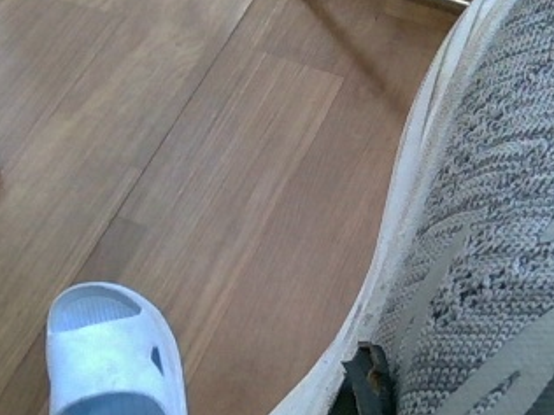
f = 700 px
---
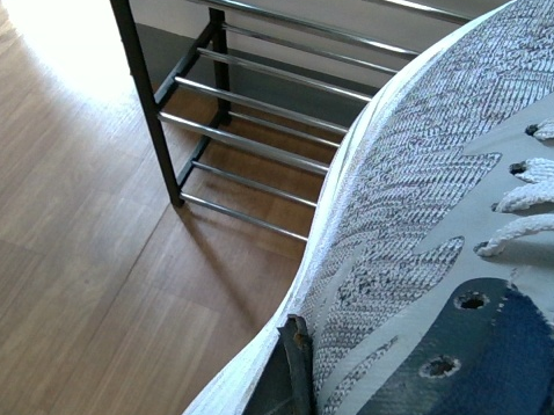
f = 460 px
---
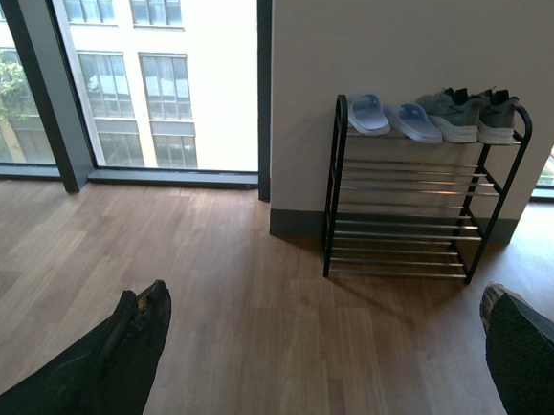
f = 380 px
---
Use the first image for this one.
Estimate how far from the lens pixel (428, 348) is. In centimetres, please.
around 8.6 centimeters
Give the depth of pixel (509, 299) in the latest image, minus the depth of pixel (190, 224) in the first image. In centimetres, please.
-59.6 centimeters
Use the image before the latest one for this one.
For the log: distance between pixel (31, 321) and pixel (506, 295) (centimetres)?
around 72.7 centimeters
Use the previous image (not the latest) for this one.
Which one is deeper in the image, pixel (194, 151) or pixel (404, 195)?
pixel (194, 151)
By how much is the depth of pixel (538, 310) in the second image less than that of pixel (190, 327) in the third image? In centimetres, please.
92.8 centimeters
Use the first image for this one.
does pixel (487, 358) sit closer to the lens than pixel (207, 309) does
yep
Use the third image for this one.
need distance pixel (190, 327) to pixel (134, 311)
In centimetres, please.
around 97.7 centimeters
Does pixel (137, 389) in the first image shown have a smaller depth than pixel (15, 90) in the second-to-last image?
yep
